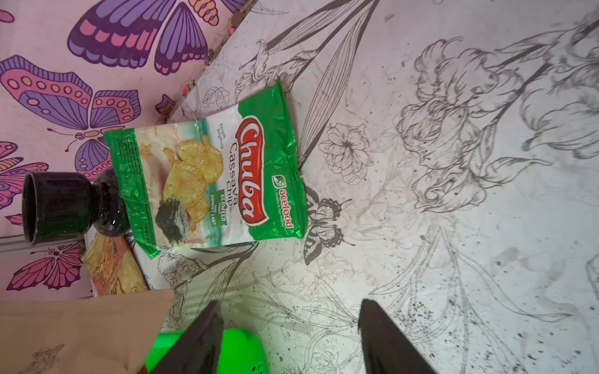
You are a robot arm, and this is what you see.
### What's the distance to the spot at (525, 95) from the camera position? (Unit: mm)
181

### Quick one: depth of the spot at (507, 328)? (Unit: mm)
189

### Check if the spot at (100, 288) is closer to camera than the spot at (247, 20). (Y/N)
N

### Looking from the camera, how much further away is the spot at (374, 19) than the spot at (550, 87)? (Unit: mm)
65

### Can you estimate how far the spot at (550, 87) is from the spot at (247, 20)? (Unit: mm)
343

